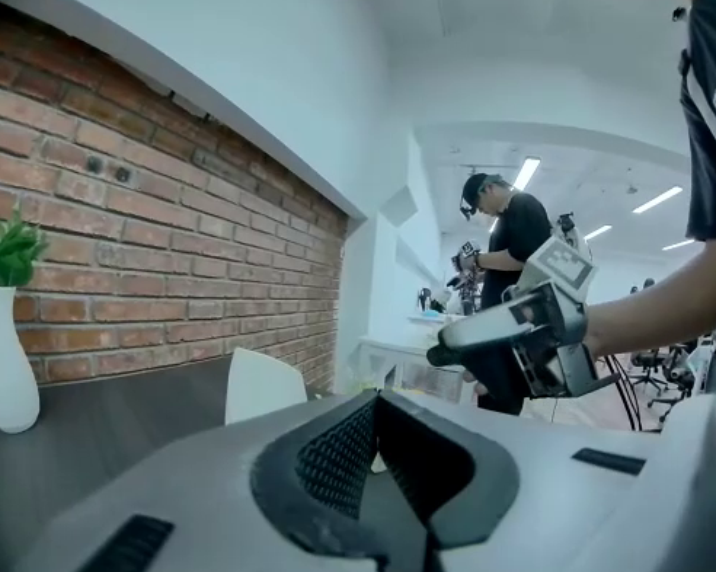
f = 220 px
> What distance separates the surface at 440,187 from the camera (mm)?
3596 mm.
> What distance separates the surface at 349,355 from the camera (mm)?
1244 mm.
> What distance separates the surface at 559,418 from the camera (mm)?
1354 mm.
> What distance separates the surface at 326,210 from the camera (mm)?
1097 mm.
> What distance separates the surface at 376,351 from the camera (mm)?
1060 mm.
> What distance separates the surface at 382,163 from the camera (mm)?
1239 mm.
